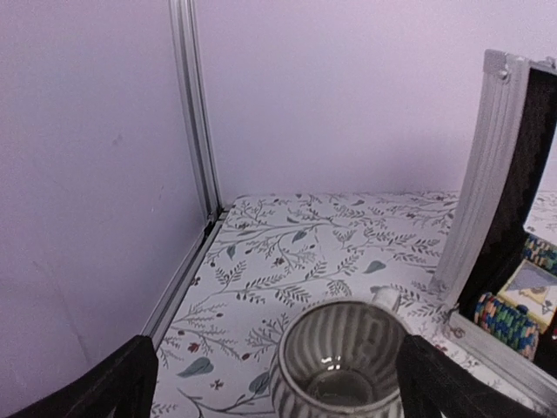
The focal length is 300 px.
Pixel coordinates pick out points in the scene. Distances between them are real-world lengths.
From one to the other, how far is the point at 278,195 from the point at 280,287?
24.3cm

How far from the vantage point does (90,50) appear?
0.775ft

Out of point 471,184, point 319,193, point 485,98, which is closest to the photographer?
point 485,98

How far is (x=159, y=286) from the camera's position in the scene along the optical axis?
15.02 inches

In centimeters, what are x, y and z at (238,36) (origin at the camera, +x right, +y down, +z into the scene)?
(-6.0, -27.0, 42.0)

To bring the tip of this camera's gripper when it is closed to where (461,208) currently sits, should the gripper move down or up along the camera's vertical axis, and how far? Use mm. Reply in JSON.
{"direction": "up", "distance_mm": 49}

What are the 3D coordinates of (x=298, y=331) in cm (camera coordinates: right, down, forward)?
(1.4, 8.3, 18.4)

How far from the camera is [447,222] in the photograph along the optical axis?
40.1cm

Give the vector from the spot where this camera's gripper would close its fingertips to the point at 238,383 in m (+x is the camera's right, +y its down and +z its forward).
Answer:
(-0.032, 0.098, 0.124)

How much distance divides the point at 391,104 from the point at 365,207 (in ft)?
0.571

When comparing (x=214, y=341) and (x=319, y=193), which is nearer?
(x=214, y=341)

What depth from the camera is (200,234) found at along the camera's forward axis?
0.521m

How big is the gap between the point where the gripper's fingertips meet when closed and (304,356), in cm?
11.3

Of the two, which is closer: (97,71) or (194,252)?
(97,71)

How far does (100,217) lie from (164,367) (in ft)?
0.542

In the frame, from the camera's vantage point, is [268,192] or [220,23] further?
[268,192]

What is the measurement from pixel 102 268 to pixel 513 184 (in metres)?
0.417

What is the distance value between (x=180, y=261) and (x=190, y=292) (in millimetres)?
129

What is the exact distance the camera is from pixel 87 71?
238mm

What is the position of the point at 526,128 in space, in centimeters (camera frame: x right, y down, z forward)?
(21.0, -6.4, 18.3)

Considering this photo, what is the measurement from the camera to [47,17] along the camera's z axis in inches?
6.74

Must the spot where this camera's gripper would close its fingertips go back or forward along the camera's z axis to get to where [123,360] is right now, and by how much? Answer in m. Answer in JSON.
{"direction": "back", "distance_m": 0.022}

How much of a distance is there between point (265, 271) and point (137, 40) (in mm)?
338

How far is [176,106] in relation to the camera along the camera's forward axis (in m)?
0.435

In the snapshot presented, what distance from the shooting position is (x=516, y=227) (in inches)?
11.33

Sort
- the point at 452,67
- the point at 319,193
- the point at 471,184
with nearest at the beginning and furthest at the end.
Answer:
1. the point at 471,184
2. the point at 452,67
3. the point at 319,193

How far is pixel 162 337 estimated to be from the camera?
0.271 metres
